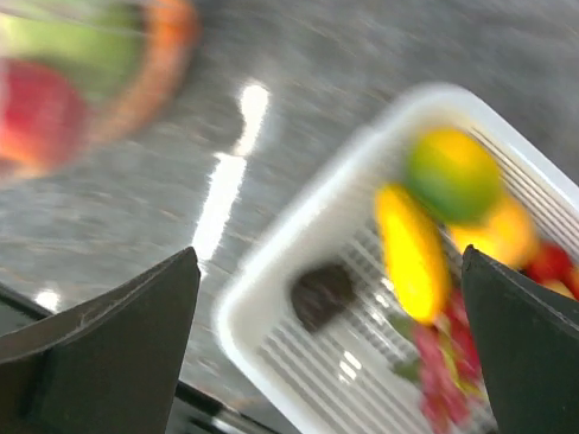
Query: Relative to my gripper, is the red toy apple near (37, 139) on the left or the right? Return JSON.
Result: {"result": "left"}
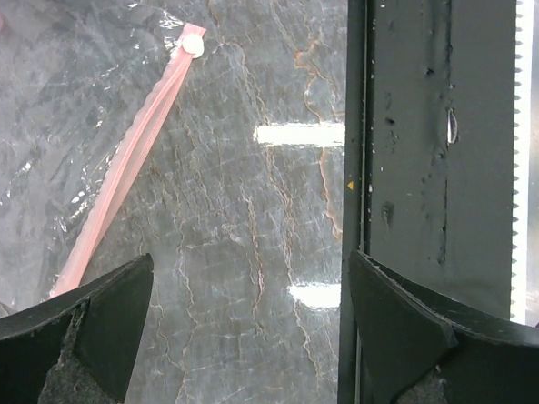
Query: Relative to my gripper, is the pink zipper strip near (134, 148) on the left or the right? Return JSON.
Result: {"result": "left"}
